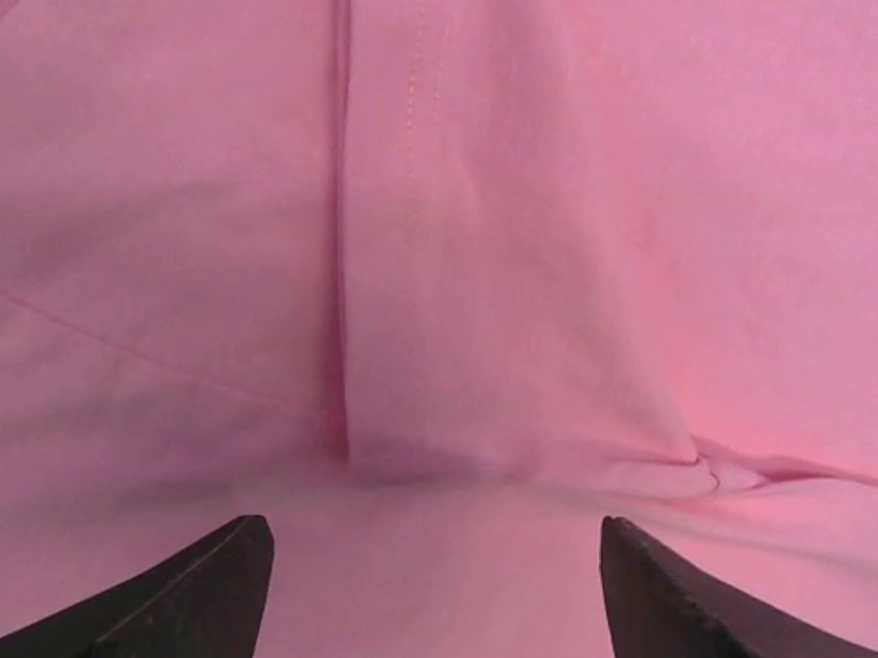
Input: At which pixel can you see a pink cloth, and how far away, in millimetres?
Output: (x=478, y=285), 175 mm
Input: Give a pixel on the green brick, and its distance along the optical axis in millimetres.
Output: No green brick in this image.
